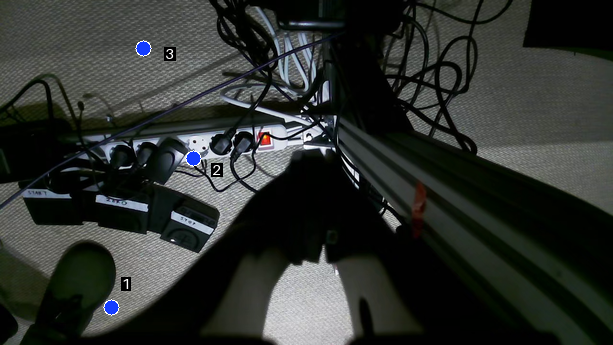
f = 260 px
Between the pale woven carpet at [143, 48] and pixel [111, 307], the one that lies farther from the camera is pixel [111, 307].
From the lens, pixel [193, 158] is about 48.3 cm away.
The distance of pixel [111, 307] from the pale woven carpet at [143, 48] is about 64.9 cm.
